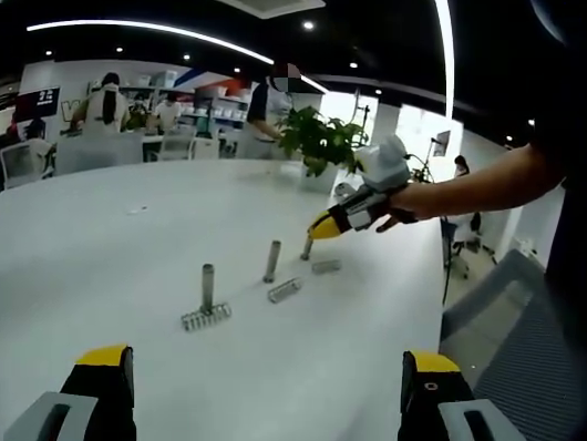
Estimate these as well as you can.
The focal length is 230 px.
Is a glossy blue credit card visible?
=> No
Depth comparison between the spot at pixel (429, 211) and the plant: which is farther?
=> plant
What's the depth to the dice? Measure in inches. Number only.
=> Not in the image
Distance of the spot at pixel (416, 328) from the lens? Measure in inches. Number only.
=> 10.3
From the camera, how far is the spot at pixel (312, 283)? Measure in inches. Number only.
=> 12.6
